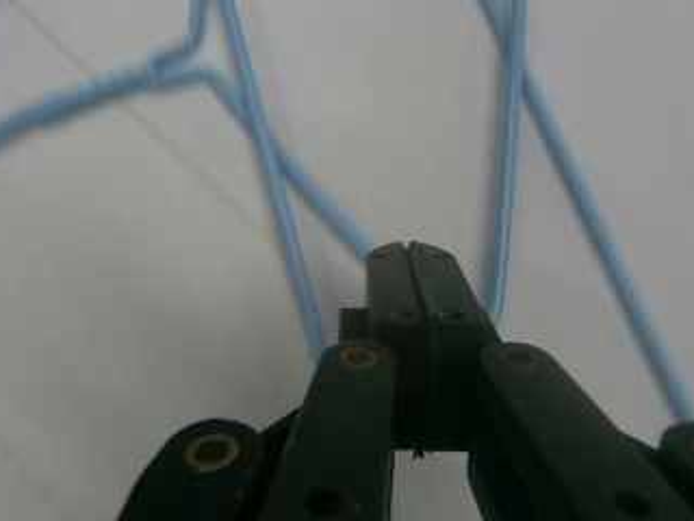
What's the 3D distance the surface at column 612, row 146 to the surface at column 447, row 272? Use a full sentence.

Between the surface at column 612, row 146 and the surface at column 447, row 272, the distance is 92 mm.

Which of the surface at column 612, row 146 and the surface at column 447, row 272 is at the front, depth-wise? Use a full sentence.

Depth-wise, of the surface at column 612, row 146 and the surface at column 447, row 272, the nearer is the surface at column 447, row 272.

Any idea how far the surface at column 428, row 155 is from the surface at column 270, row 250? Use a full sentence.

Measured point to point, the surface at column 428, row 155 and the surface at column 270, row 250 are 56 mm apart.

